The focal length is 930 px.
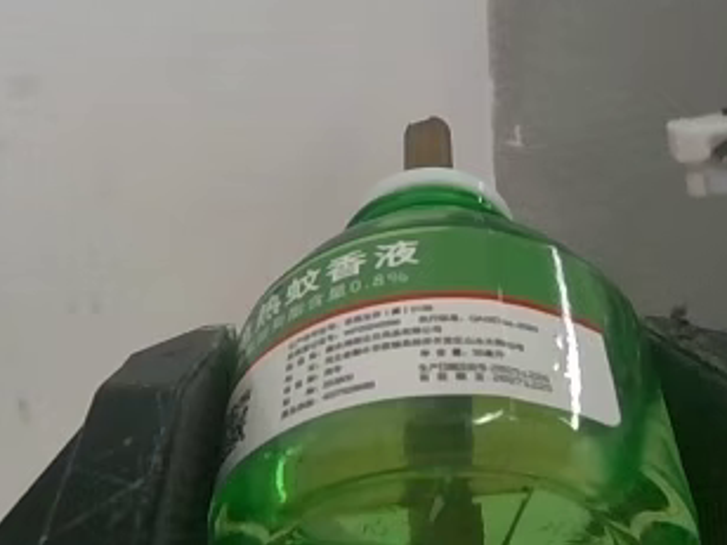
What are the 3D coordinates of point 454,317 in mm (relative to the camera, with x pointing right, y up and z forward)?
(7, -3, 73)

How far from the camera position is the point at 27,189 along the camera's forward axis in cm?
22.2

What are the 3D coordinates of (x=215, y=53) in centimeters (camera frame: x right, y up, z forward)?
(-4.8, 7.2, 30.3)

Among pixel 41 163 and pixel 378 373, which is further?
pixel 41 163

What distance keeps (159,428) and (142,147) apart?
20.4 cm

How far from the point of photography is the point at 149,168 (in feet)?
0.881

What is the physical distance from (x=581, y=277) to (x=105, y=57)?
0.197 meters

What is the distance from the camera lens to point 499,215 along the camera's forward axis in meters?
0.094

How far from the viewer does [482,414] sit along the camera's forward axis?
2.67 inches

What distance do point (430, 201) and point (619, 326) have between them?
0.026 meters

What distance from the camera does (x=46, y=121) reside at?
0.227 m

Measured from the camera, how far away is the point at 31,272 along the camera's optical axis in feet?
0.730

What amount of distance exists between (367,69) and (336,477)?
1.227 feet

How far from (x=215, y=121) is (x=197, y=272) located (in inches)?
1.99

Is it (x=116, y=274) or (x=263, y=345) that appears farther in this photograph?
(x=116, y=274)

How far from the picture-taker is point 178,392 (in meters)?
0.077

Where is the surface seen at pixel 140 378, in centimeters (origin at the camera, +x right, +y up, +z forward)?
(-1.9, -0.9, 7.9)

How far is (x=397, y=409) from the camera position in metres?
0.068

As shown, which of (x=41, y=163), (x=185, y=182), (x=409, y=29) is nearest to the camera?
(x=41, y=163)

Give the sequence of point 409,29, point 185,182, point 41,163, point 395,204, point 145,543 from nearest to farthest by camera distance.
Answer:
point 145,543 < point 395,204 < point 41,163 < point 185,182 < point 409,29

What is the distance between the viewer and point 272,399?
74 mm

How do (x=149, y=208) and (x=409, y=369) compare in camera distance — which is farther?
(x=149, y=208)

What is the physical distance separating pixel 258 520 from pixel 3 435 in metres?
0.162
